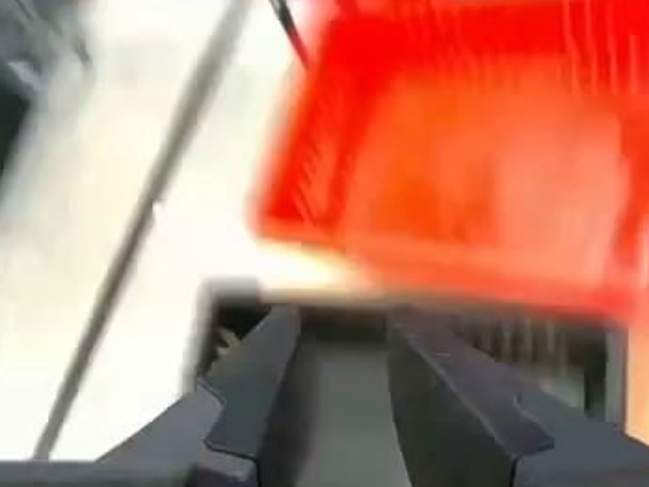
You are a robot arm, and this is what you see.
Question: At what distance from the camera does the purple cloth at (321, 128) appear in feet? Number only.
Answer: Not in frame

Question: Checking: how far is point (95, 95) from my camera right now in feet? Number only.
Answer: 6.2

Question: Less than 13ft between the lens and point (51, 318)? Write 1 for yes and 0 for no.
Answer: 1

Question: Quick one: the pink-red basket at (512, 129) or point (131, 419), which is farther out from the camera?
Answer: point (131, 419)

